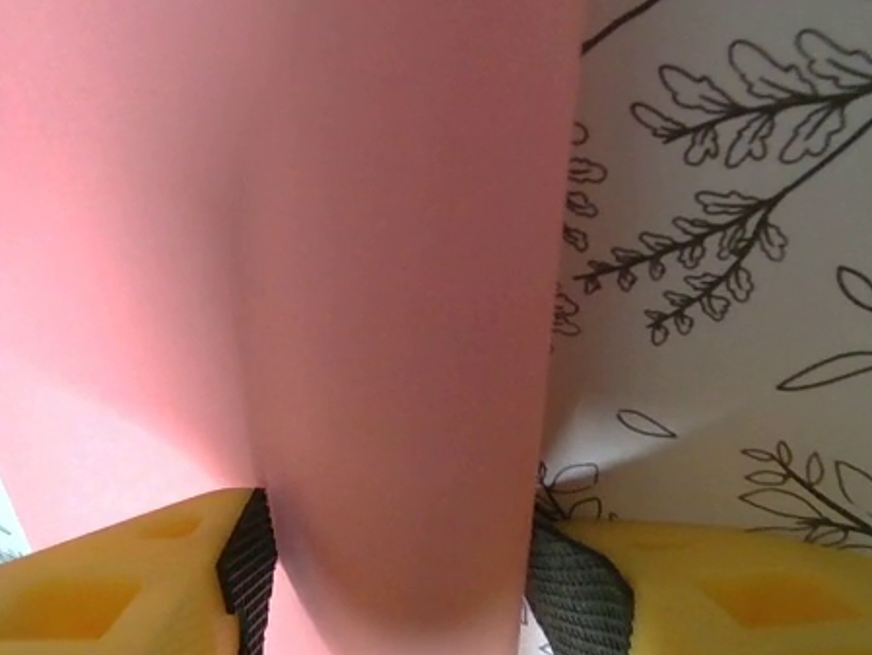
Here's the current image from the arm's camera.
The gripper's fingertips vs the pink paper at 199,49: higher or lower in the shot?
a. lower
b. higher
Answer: a.
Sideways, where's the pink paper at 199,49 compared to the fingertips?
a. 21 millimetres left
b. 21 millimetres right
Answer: a.
